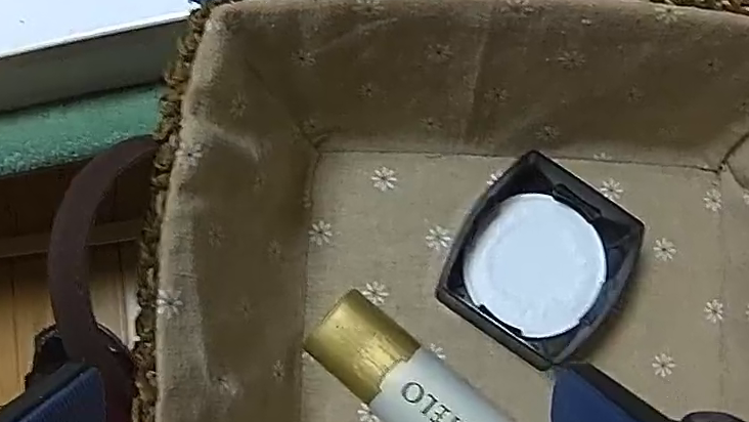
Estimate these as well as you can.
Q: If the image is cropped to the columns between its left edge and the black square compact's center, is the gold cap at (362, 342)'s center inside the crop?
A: yes
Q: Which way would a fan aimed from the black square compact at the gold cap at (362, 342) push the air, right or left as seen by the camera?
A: left
